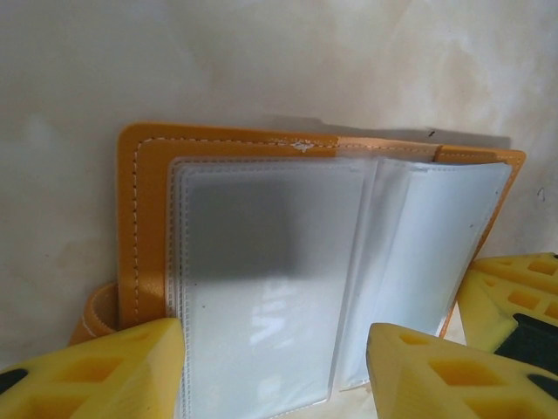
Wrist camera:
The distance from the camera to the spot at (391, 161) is 107 mm.
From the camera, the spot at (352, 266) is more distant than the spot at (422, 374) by 51 mm.
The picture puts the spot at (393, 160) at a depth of 107 mm.
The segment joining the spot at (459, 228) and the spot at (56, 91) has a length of 138 mm.
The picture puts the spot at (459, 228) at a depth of 135 mm.
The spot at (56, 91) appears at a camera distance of 67 mm.
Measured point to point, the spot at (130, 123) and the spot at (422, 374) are 78 mm apart.
